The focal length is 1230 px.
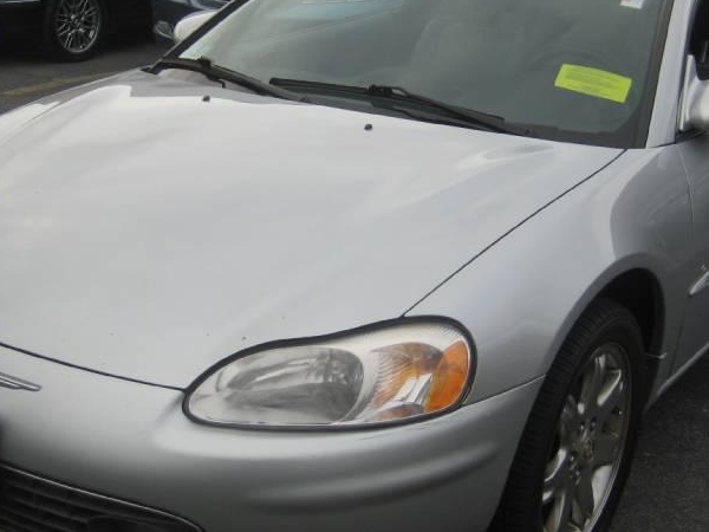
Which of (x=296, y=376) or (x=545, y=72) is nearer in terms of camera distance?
(x=296, y=376)

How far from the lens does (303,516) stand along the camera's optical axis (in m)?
2.40

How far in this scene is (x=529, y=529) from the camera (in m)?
2.77

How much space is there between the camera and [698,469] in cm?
360

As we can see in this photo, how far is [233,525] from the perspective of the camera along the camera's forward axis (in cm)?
239

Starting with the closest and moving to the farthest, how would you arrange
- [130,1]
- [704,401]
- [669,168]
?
[669,168]
[704,401]
[130,1]

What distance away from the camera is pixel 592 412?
300cm

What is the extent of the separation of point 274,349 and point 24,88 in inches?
259

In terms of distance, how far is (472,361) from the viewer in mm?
2524

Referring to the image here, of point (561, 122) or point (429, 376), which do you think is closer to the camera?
point (429, 376)

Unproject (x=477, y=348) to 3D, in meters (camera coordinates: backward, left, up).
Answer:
(-2.54, -0.25, -0.17)

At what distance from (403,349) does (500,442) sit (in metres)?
0.30

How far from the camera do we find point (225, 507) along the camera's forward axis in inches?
93.4

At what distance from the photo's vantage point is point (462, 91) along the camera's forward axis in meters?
3.46

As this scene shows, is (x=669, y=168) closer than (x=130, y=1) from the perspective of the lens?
Yes

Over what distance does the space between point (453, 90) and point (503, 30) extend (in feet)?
0.91

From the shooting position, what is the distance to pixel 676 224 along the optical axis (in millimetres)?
3216

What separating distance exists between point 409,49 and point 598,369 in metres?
1.19

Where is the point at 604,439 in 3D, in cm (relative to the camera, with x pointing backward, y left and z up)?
(-311, -63, -44)

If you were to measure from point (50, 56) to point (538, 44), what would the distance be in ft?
21.9

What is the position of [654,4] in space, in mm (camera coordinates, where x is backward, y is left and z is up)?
(-3574, -869, 759)

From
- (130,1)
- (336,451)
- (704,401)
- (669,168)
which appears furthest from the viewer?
(130,1)

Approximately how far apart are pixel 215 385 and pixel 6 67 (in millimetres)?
7387
